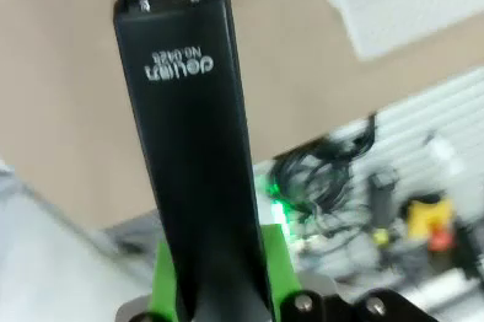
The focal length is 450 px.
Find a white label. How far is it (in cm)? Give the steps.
Pixel: (175, 64)
Edges: (144, 68), (211, 59)
Size in pixels = √((211 − 144)² + (68 − 59)²) = 68 px
Physical size ≈ 1.5 cm
Distance = focal length × physical size ÷ size in pixels = 450 × 1.5 ÷ 68 = 9.9 cm
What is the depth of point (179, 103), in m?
0.10
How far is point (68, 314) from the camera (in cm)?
162.8
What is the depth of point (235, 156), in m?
0.11
